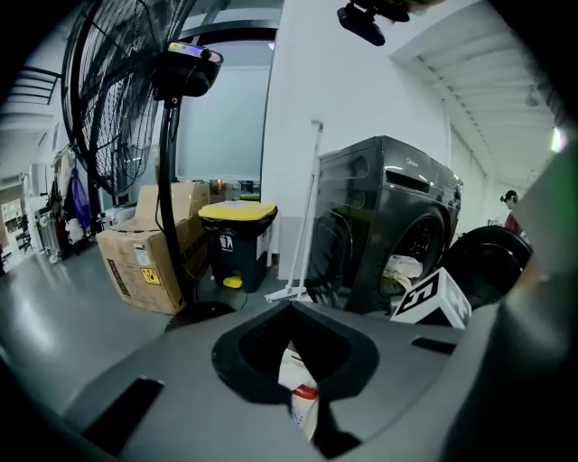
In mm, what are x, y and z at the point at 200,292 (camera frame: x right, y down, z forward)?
(-582, 402, 785)

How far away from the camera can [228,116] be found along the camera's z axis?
991mm

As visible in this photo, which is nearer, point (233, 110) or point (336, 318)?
point (336, 318)

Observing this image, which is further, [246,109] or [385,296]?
[246,109]

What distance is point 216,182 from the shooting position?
1280 millimetres

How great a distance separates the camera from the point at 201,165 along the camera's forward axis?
112.2 cm

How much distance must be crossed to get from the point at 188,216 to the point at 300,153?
86.7 cm

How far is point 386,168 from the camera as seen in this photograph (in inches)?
10.91

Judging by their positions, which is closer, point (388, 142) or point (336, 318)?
point (336, 318)

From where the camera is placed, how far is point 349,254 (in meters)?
0.439

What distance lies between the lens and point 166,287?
0.505 m

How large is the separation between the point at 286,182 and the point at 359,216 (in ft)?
2.291

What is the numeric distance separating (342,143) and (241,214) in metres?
0.933

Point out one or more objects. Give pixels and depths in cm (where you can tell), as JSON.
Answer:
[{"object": "cardboard box", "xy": [144, 257]}, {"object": "yellow-lidded bin", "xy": [237, 238], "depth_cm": 70.9}, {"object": "cream cloth", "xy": [404, 270], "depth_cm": 51.6}, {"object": "dark washing machine", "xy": [387, 217], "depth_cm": 31.7}]

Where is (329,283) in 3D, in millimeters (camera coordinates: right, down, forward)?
(191, 234, 593)

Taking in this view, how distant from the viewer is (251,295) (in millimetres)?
838

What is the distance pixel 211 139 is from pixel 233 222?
1.031 m

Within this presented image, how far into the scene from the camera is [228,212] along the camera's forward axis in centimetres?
65.5
